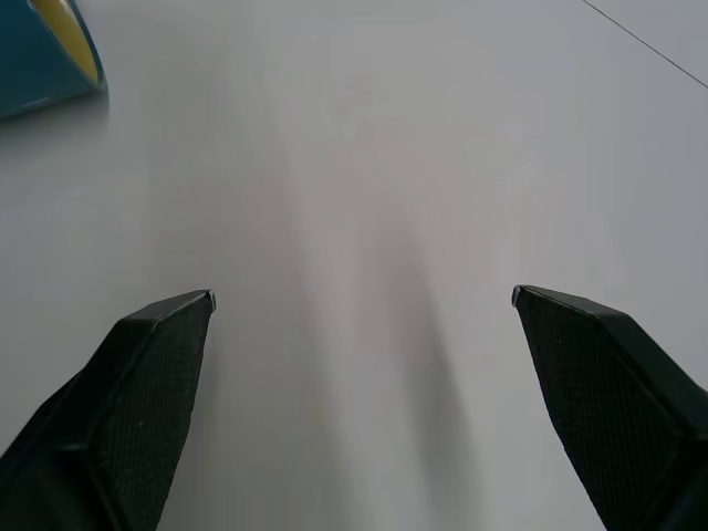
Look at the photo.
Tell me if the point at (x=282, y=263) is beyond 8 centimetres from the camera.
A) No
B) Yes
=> B
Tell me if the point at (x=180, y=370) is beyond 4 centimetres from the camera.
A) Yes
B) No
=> A
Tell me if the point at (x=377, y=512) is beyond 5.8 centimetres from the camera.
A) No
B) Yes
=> B
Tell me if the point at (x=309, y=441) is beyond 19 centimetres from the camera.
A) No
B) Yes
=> A
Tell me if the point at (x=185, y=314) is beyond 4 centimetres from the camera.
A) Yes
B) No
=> A
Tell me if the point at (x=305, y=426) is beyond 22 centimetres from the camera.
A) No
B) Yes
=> A
